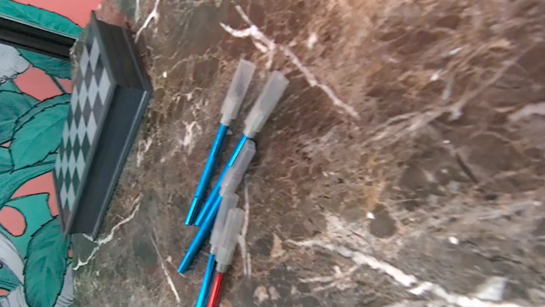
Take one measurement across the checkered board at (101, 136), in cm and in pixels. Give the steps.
True size ≈ 25.3 cm
Opposite edges: (86, 233), (119, 27)
Size in pixels = sqrt((119 - 86)^2 + (233 - 27)^2) = 209 px
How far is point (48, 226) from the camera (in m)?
0.65
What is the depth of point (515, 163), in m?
0.15
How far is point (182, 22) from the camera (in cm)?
36.2
